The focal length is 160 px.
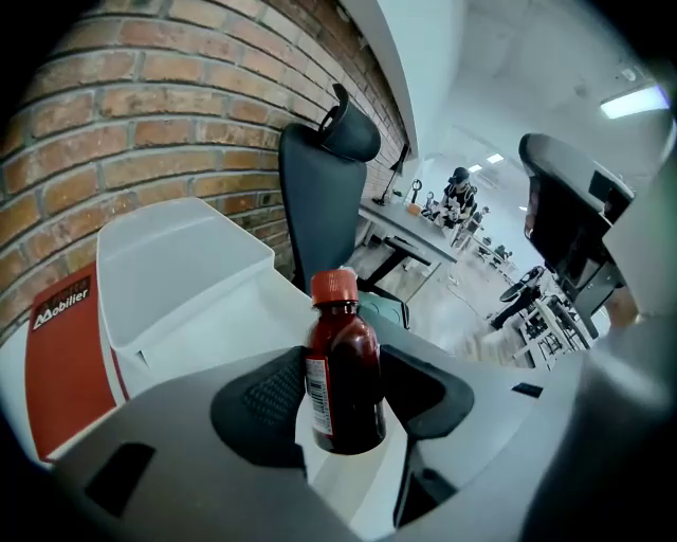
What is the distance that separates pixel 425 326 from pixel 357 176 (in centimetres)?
151.8

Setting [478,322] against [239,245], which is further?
[478,322]

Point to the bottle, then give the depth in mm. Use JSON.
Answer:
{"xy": [344, 356], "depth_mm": 78}

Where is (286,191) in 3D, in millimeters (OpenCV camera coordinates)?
(-102, -151, 279)

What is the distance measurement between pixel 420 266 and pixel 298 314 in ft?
7.725

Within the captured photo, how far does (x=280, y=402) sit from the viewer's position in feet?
0.209

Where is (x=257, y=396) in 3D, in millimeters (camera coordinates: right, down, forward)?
(-33, 50, 49)

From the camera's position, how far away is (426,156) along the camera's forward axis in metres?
1.681

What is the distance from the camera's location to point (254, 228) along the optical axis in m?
0.466

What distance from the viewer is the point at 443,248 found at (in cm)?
91.4

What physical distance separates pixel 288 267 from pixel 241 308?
63.0 centimetres

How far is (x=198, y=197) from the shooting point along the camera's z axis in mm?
262

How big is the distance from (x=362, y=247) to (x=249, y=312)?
80.31 inches

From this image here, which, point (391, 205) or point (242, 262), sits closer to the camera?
point (242, 262)

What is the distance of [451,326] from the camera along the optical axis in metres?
1.548

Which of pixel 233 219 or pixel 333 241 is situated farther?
pixel 333 241

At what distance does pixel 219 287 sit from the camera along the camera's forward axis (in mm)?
132

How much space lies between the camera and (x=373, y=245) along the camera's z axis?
2.343 meters
